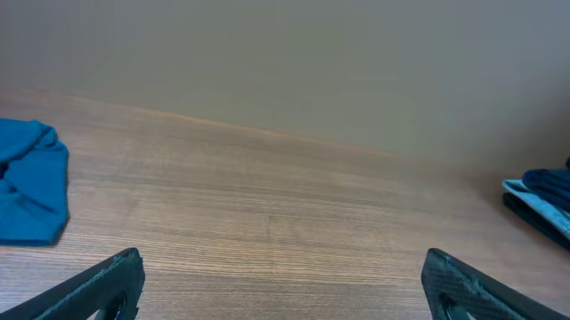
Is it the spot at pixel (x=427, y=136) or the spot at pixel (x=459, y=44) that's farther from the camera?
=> the spot at pixel (x=427, y=136)
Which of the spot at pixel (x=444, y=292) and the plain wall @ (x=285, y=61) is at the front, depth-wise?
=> the spot at pixel (x=444, y=292)
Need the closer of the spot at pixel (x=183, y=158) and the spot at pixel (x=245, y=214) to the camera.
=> the spot at pixel (x=245, y=214)
